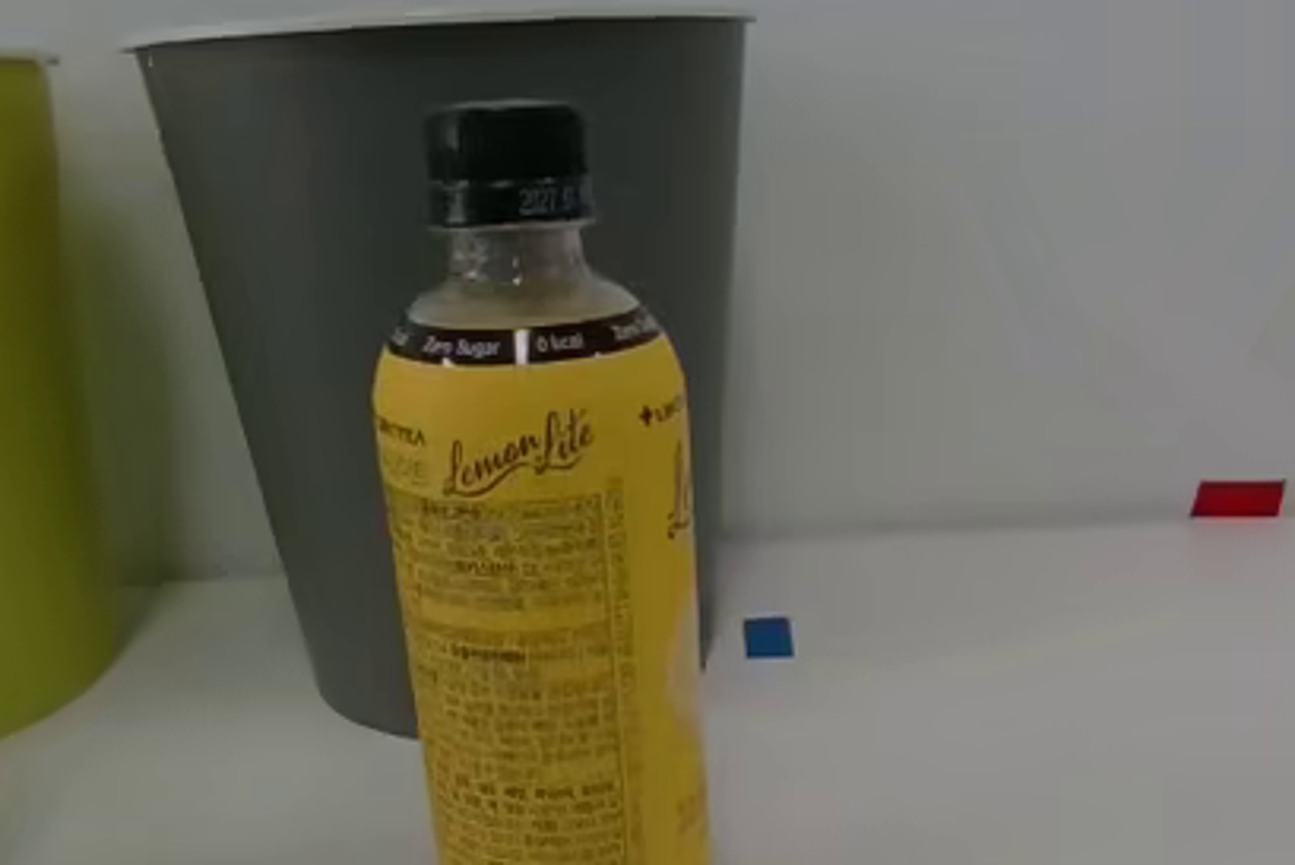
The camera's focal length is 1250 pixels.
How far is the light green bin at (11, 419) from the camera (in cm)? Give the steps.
Real size ≈ 23.0 cm
Edges: (39, 58), (39, 720)
Apparent size = 720 - 58 = 662 px
Depth = focal length × real size / apparent size = 1250 × 23.0 / 662 = 43.4 cm
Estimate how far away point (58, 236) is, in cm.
44.2
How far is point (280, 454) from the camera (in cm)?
40.3
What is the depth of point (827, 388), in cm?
56.0
